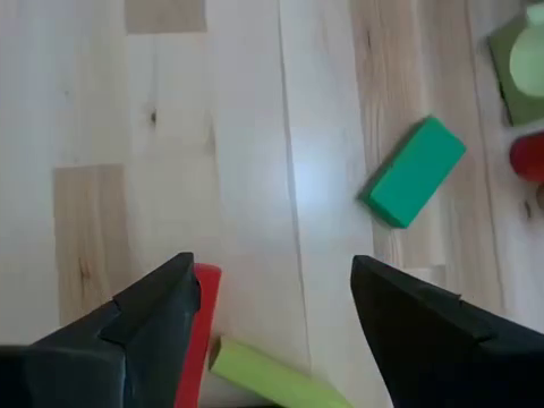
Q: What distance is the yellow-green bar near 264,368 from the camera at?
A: 0.179 meters
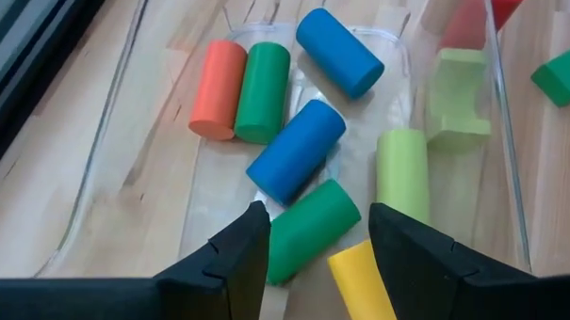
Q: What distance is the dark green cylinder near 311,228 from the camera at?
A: 0.166 meters
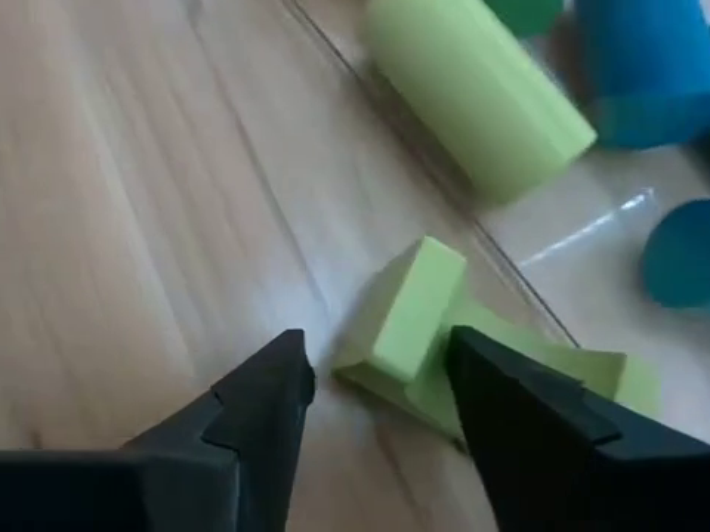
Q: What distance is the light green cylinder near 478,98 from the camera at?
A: 0.115 meters
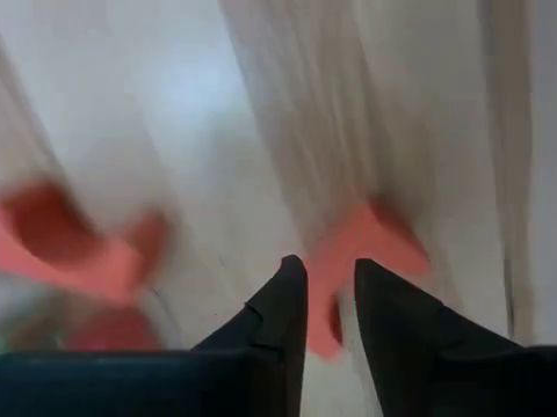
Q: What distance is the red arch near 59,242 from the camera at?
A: 0.161 meters
